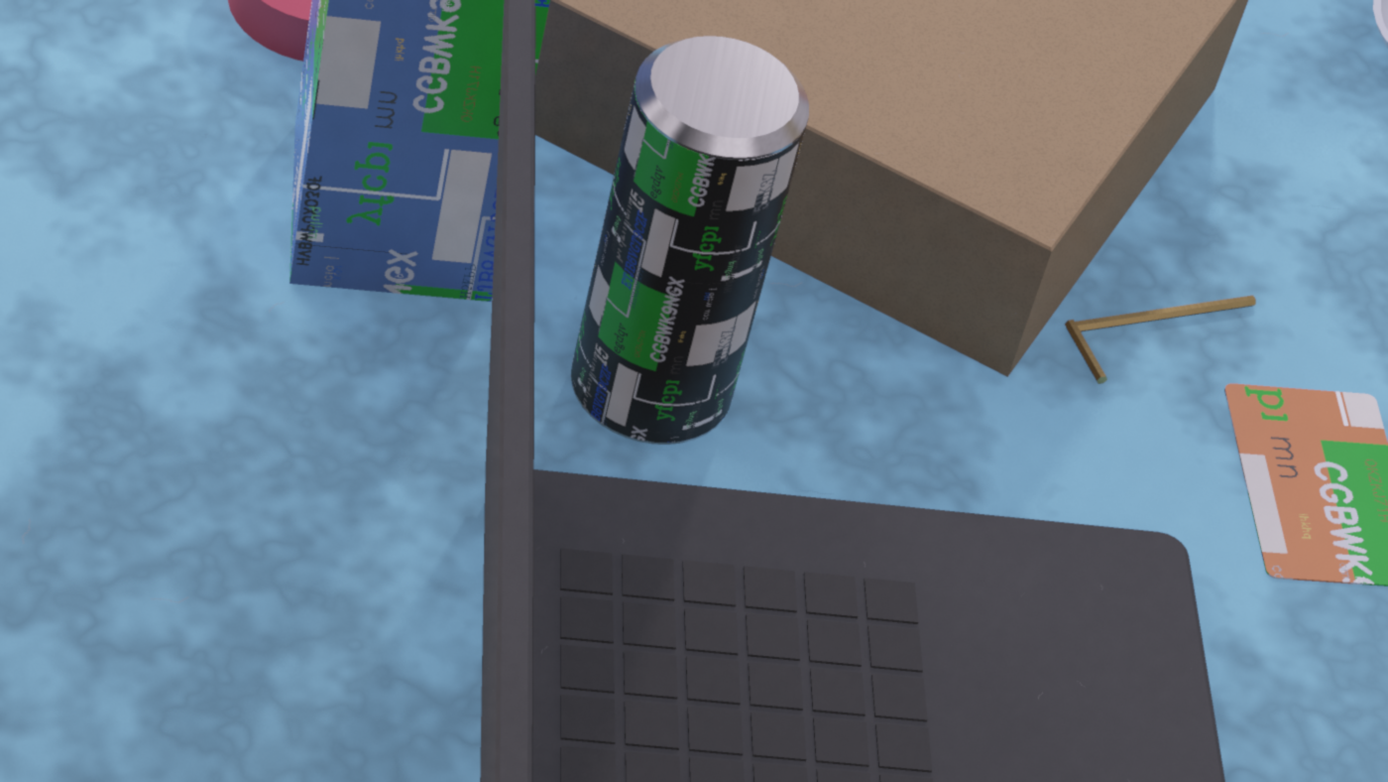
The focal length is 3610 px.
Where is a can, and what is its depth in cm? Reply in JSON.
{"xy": [687, 237], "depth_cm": 108.5}
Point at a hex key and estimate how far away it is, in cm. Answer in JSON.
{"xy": [1143, 318], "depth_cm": 123.4}
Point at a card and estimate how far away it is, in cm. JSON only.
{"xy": [1315, 481], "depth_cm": 119.7}
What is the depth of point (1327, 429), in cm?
121.5
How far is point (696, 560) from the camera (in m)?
1.109
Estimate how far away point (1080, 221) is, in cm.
118.7
